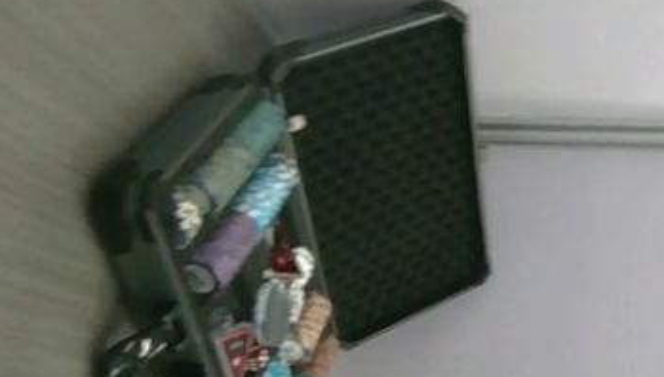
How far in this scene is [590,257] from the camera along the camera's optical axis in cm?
96.2

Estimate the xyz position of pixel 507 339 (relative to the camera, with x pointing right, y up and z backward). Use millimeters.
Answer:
(208, -180, -957)

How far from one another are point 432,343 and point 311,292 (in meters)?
0.22

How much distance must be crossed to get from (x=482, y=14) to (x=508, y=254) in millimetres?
306

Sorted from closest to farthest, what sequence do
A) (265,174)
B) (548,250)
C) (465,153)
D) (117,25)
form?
1. (117,25)
2. (265,174)
3. (465,153)
4. (548,250)

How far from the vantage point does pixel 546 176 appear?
101.7 cm

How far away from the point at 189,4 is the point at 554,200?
0.50 m

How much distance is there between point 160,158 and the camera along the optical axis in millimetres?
628

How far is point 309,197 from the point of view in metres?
0.83

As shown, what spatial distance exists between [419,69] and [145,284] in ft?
1.15

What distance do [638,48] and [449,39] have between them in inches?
8.04

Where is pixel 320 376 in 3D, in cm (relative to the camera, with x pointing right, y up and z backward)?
(-1.1, -19.0, -83.9)

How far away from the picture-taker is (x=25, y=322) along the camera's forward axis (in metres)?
0.55

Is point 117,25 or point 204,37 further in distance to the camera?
point 204,37

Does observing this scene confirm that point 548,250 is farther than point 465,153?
Yes

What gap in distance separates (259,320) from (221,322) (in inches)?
2.02

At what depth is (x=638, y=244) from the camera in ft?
3.12

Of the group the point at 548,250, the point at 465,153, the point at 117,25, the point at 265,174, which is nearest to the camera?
the point at 117,25

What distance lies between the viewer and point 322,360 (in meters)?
0.85

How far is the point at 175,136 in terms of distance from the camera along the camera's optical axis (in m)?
0.66

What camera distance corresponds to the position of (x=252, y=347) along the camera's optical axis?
72.3cm

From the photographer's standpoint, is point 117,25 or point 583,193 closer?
point 117,25

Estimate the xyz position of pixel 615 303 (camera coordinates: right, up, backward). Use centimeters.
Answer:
(33.6, -13.4, -93.3)
